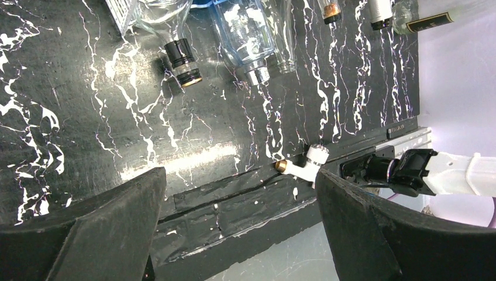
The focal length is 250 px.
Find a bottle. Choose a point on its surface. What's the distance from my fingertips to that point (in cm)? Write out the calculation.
Where the fingertips would meet: pixel (239, 173), depth ~ 14.9 cm
Bottle: pixel (238, 16), depth ~ 32.1 cm
Ahead = object depth - fingertip depth = 32.1 - 14.9 = 17.2 cm
Right of the fingertips ~ -0.4 cm
Down from the fingertips ~ -18.0 cm
Straight-line distance = sqrt(ahead**2 + right**2 + down**2) = sqrt(17.2**2 + (-0.4)**2 + (-18.0)**2) = 24.9 cm
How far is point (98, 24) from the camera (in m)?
0.306
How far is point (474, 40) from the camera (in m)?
0.599
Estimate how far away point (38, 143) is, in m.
0.286
